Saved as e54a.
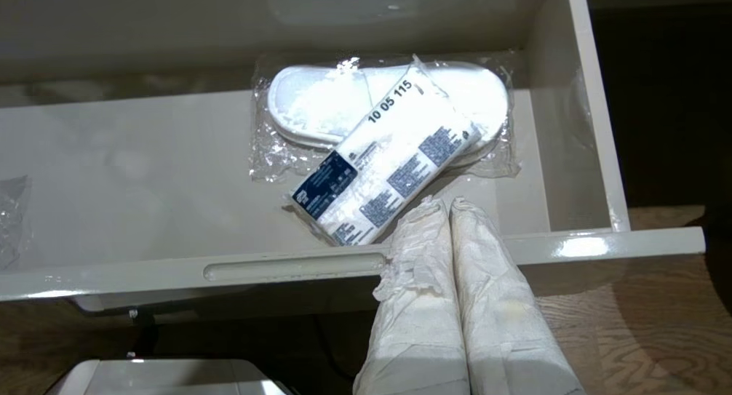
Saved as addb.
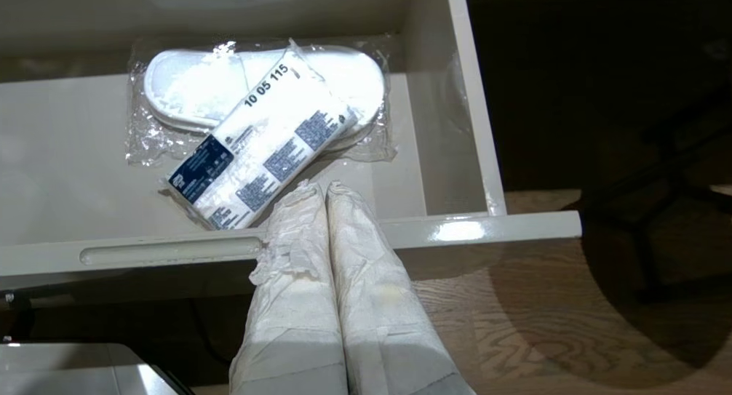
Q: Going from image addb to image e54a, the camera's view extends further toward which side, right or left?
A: left
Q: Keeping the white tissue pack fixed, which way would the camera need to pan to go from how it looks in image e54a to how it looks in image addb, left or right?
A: right
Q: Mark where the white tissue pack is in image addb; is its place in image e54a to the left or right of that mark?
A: right
